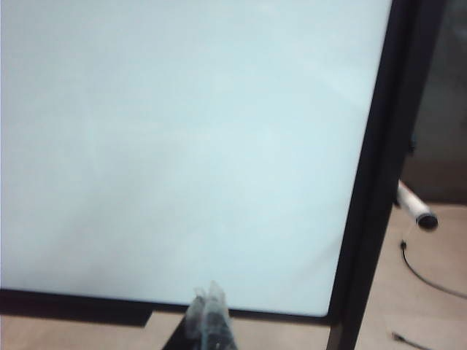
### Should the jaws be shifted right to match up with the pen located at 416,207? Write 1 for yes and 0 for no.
1

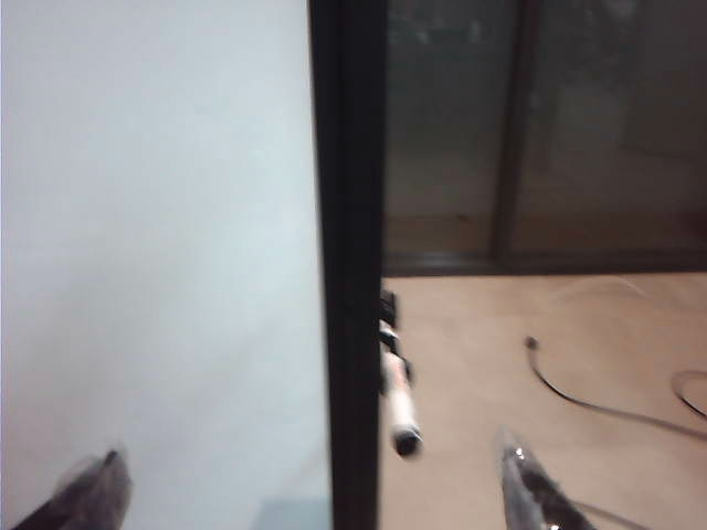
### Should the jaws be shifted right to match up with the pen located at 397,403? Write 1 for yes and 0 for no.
1

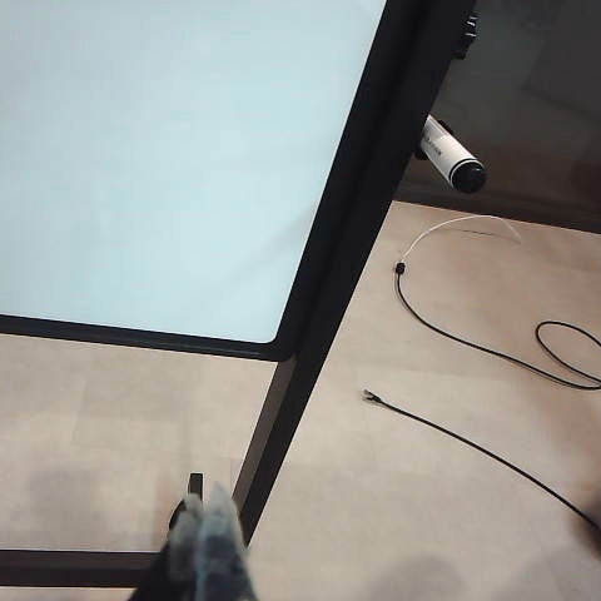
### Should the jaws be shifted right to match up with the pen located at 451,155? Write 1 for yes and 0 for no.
1

